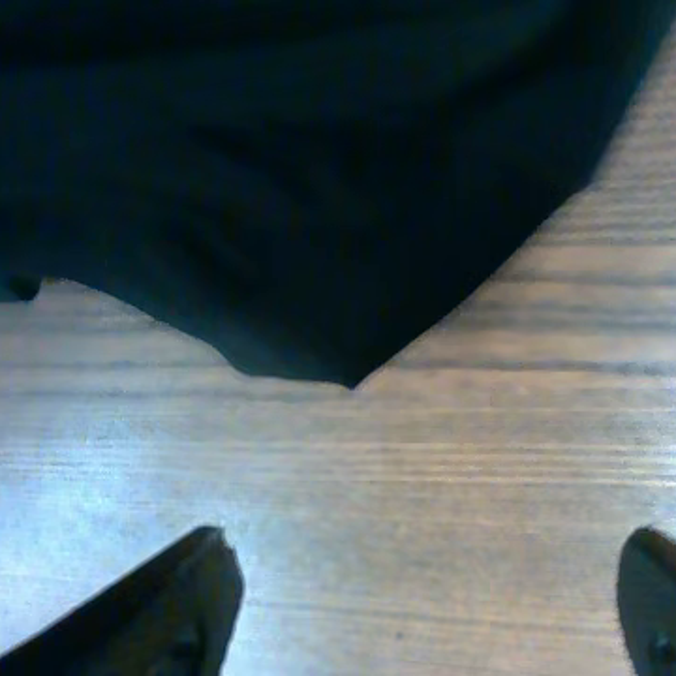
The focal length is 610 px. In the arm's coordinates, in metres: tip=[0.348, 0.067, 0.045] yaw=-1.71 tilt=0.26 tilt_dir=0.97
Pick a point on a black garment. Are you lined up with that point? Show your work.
Black garment: pixel (276, 166)
Going straight down, the gripper lands at: (479, 416)
Gap right in the image: about -0.047 m
Gap up in the image: about 0.056 m
Image right, in the arm's axes = (cos(yaw), sin(yaw)) = (cos(-1.71), sin(-1.71)) = (-0.139, -0.990)
Image up, in the arm's axes = (-sin(yaw), cos(yaw)) = (0.990, -0.139)
Move = gap right * image right + gap up * image up = -0.047 * (-0.139, -0.990) + 0.056 * (0.990, -0.139) = (0.062, 0.039) m
Goal = tip + move = (0.348, 0.067) + (0.062, 0.039) = (0.410, 0.106) m
Length of the move = sqrt(0.062^2 + 0.039^2) = 0.073 m
Lined up (within 0.02 m)? 0.073 >= 0.02, so no
